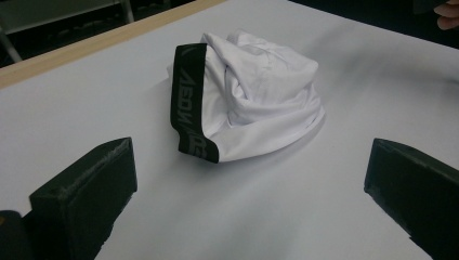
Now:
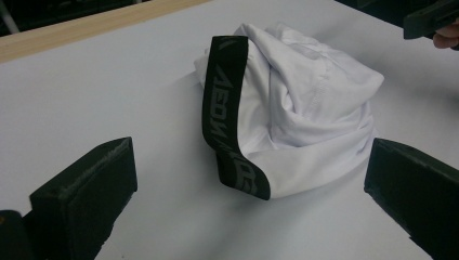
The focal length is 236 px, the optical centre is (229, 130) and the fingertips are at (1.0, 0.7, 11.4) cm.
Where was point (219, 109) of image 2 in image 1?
[185, 103]
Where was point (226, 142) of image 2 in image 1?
[191, 127]
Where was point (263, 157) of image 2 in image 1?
[220, 135]
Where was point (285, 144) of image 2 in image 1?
[239, 125]
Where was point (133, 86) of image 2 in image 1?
[119, 93]
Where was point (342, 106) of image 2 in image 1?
[285, 90]
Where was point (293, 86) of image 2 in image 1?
[242, 78]
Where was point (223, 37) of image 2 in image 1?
[186, 45]
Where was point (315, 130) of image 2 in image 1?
[262, 111]
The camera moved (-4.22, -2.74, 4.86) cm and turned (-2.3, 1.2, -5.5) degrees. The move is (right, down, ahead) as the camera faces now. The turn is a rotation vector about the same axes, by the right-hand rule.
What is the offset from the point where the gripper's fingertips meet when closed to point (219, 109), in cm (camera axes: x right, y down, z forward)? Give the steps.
Match in image 1: (185, 103)
Lens distortion: small
Without the rotation = (185, 103) rotated by (2.3, -1.2, 5.5) degrees = (183, 89)
Parallax in x = 183 − 219 = -36 px
Pixels from centre = 183 − 229 = -46 px
Depth = (focal length × move right − pixels from centre × move ahead) ÷ parallax = (236 × (-4.22) − (-46) × 4.86) ÷ (-36) = (-995.92 − (-223.56)) ÷ (-36) = -772.36 ÷ (-36) = 21.5 cm
Right of the camera = (x − centre x) × depth ÷ focal length = (219 − 229) × 21.5 ÷ 236 = -0.9 cm
Down from the camera = (y − centre y) × depth ÷ focal length = (109 − 130) × 21.5 ÷ 236 = -1.9 cm
From the fingertips = (right, down, depth) − fingertips = (-0.9, -1.9, 21.5) − (1.0, 0.7, 11.4) = (-1.9, -2.6, 10.1) cm
Between the fingers? no
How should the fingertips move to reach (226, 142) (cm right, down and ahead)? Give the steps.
Match in image 1: (191, 127)
Lens distortion: small
Without the rotation = (191, 127) rotated by (2.3, -1.2, 5.5) degrees = (187, 114)
Parallax in x = 187 − 226 = -39 px
Pixels from centre = 187 − 229 = -42 px
Depth = (focal length × move right − pixels from centre × move ahead) ÷ parallax = (236 × (-4.22) − (-42) × 4.86) ÷ (-39) = (-995.92 − (-204.12)) ÷ (-39) = -791.8 ÷ (-39) = 20.3 cm
Right of the camera = (x − centre x) × depth ÷ focal length = (226 − 229) × 20.3 ÷ 236 = -0.3 cm
Down from the camera = (y − centre y) × depth ÷ focal length = (142 − 130) × 20.3 ÷ 236 = 1.0 cm
From the fingertips = (right, down, depth) − fingertips = (-0.3, 1.0, 20.3) − (1.0, 0.7, 11.4) = (-1.3, 0.3, 8.9) cm
Between the fingers? no
